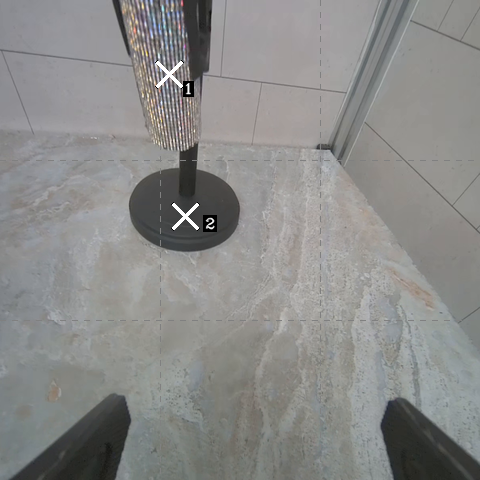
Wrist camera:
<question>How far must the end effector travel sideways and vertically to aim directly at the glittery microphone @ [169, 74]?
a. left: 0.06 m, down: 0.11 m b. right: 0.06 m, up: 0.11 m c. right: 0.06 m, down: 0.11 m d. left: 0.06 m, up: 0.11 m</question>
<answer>d</answer>
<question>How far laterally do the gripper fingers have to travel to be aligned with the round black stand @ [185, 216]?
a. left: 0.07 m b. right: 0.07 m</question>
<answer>a</answer>
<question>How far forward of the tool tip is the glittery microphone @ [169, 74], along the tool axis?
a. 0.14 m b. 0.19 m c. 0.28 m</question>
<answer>a</answer>
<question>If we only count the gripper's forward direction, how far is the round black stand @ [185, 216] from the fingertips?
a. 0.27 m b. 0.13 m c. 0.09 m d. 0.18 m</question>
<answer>d</answer>
